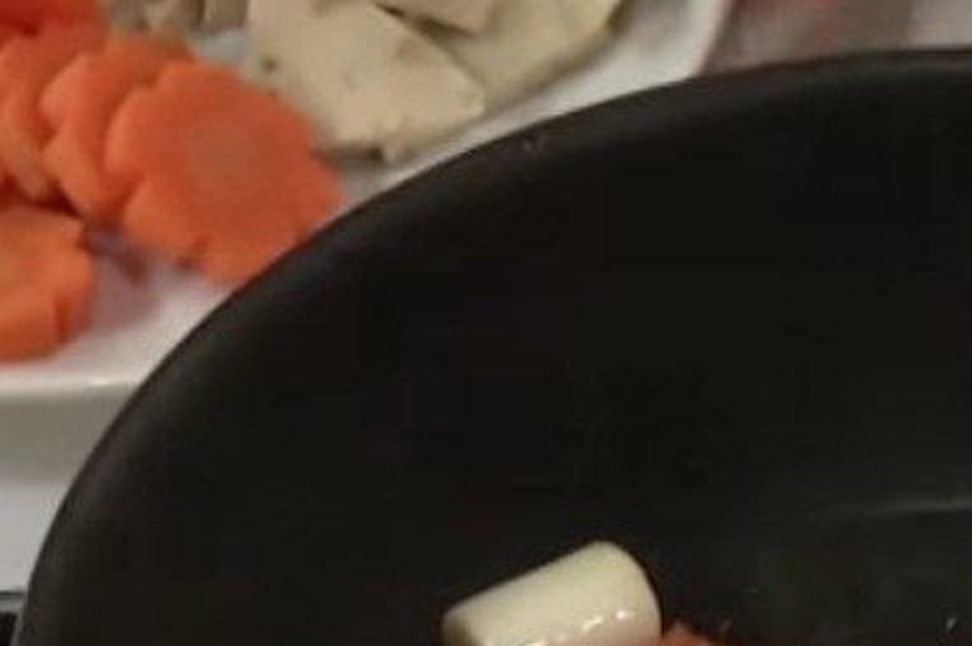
At what distance from the camera does the carrot slice at (217, 171) appear?
Approximately 0.712 meters.
Not the length, the width: how wide is the carrot slice at (217, 171)?
0.034 meters, roughly.
How far back from the lens is the white scallion piece at (553, 632)?
Depth: 0.709 meters.
